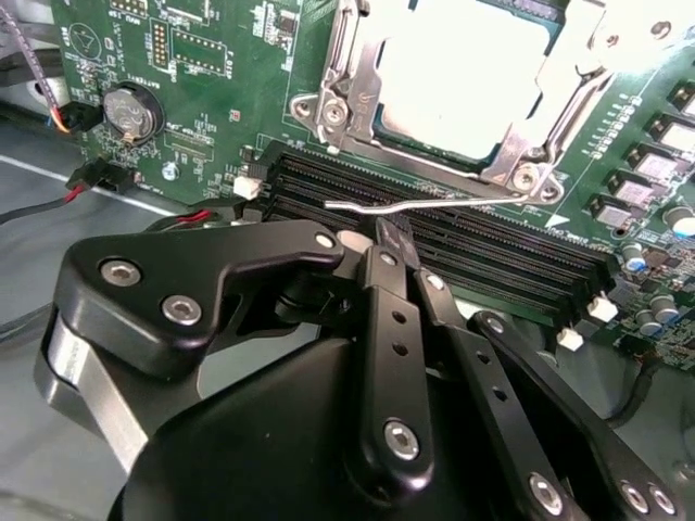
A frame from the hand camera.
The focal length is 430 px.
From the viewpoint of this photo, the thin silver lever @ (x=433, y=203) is 16 cm away.
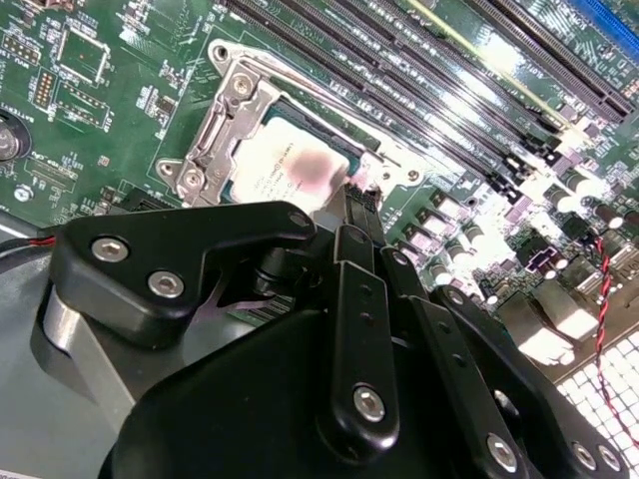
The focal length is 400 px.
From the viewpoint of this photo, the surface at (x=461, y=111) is 16 cm away.
